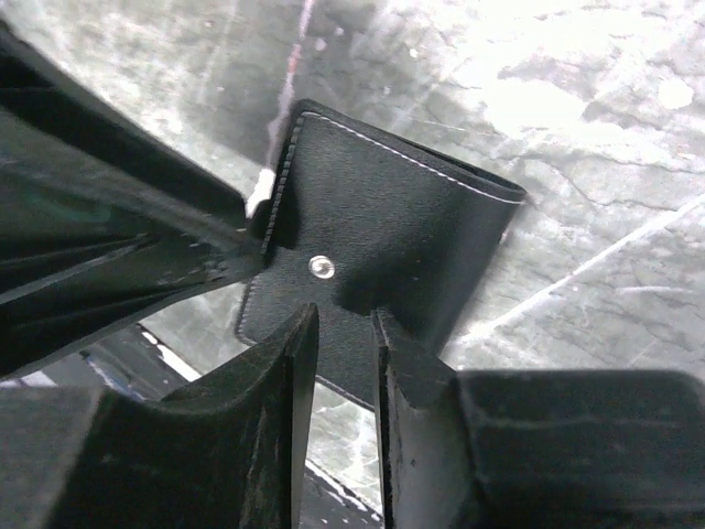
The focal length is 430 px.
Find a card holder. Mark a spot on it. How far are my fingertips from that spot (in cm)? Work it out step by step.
Where the fingertips would meet: at (351, 310), depth ≈ 14.9 cm
Card holder: at (380, 220), depth ≈ 14.0 cm
Forward = object depth − fingertip depth = 14.0 − 14.9 = -0.9 cm
Right of the fingertips ≈ 0.9 cm
Down from the fingertips ≈ -3.0 cm
Total distance = √(forward² + right² + down²) = √((-0.9)² + 0.9² + (-3.0)²) = 3.3 cm
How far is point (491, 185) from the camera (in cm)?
12.9
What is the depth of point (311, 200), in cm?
14.4
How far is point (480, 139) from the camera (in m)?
0.141
